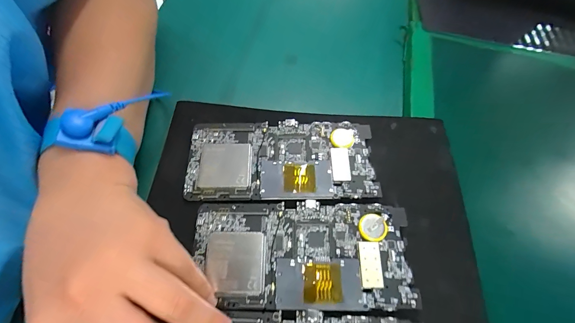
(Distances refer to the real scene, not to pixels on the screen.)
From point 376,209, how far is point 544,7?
1.177 ft

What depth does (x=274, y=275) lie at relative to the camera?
0.654 ft

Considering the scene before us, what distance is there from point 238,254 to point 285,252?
0.112 ft

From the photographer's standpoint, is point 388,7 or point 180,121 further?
point 388,7

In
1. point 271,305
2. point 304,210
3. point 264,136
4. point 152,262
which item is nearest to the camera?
point 152,262

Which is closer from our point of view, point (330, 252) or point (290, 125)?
point (330, 252)

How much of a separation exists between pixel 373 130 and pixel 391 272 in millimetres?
119

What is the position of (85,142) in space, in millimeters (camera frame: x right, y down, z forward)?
(-125, -11, 177)

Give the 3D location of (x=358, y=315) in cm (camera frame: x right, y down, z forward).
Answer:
(4.6, 10.0, 18.7)

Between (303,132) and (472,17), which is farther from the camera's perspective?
(472,17)

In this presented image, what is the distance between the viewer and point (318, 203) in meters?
0.221

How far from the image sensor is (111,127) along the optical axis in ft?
0.603

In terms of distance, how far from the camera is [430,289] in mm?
204

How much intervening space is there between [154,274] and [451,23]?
0.452 metres

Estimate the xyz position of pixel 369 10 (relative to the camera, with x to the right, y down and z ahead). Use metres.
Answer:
(0.185, -0.340, 0.652)

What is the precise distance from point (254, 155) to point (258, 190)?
0.031 meters

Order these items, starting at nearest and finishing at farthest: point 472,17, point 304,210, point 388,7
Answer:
point 304,210 → point 472,17 → point 388,7

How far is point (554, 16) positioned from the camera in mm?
362

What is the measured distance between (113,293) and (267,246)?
10.0 cm

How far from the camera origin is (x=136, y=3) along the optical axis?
24.2cm

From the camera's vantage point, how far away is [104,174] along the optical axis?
181mm

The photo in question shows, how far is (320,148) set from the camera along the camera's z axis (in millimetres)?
247

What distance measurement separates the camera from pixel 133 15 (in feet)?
0.805
